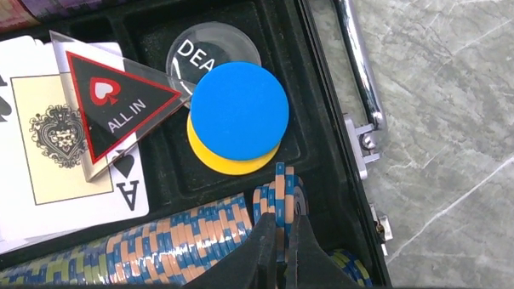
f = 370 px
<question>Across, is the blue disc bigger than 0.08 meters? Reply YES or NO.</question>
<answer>NO</answer>
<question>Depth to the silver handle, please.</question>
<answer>The depth is 0.209 meters.</answer>
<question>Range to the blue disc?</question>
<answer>Maybe 0.185 meters.</answer>
